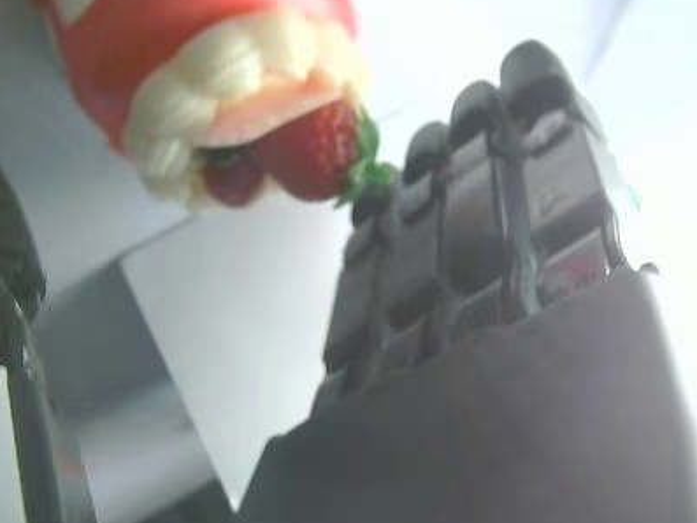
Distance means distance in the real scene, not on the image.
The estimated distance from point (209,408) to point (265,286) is 47 mm.
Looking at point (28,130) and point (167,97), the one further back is point (28,130).
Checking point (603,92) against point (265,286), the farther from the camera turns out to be point (603,92).
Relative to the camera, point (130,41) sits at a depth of 107 mm.
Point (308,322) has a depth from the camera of 209 mm.
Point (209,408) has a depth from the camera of 201 mm.
